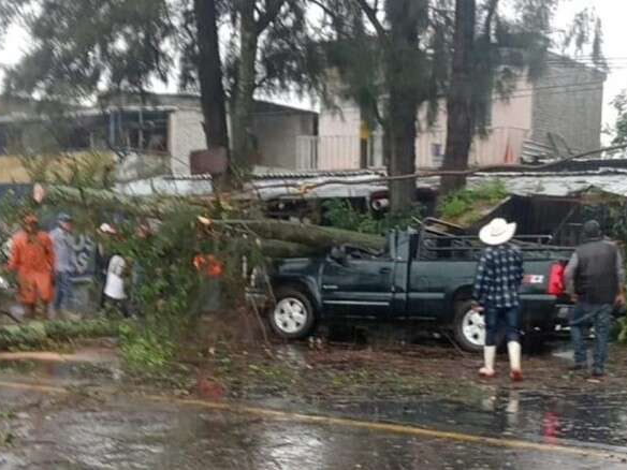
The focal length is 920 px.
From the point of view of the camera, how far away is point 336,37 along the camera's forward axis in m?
16.6

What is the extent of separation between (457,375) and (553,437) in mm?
3096

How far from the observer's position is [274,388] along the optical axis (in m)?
9.10

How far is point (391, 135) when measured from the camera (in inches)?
683

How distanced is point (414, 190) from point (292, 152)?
11.0m

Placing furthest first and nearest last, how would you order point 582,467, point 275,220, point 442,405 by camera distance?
point 275,220 > point 442,405 > point 582,467

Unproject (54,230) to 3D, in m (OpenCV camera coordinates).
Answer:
(-2.95, -0.05, 10.42)

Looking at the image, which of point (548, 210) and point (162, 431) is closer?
point (162, 431)

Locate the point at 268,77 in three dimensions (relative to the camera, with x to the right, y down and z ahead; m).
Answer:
(-0.85, -3.02, 17.66)

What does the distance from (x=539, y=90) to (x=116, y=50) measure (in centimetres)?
1625

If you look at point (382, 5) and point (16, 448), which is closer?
point (16, 448)

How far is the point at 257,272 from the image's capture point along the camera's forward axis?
10810mm

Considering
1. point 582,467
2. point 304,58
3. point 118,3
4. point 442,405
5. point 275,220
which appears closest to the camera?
point 582,467

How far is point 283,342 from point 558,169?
408 inches

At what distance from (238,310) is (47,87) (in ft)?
22.8

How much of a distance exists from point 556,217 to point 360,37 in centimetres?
496

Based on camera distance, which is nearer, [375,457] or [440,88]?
[375,457]

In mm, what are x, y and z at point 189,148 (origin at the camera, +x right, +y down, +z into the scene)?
(-3698, -2577, 27408)

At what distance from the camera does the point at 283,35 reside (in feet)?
56.8

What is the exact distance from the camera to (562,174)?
59.4 feet

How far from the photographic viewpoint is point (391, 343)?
12857 mm

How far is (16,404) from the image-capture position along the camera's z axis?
8.17 m

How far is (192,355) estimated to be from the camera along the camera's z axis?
10361 millimetres
